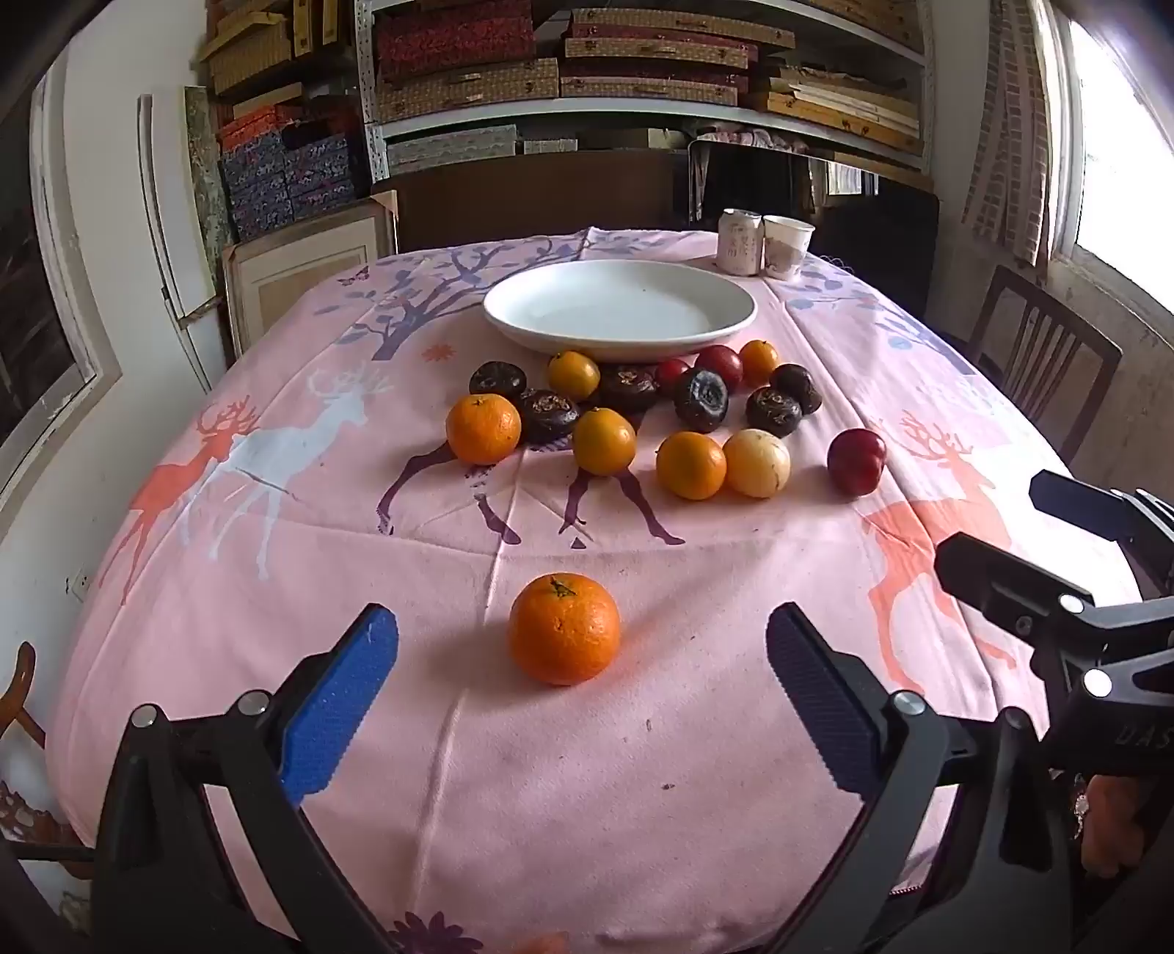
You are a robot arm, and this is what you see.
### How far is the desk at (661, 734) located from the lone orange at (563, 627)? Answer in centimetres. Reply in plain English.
Best guess: 5.8 cm.

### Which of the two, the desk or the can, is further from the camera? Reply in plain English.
It's the can.

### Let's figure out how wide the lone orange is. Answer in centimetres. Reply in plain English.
About 4.3 cm, judging by the image.

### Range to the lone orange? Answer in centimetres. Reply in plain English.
Close to 15.9 cm.

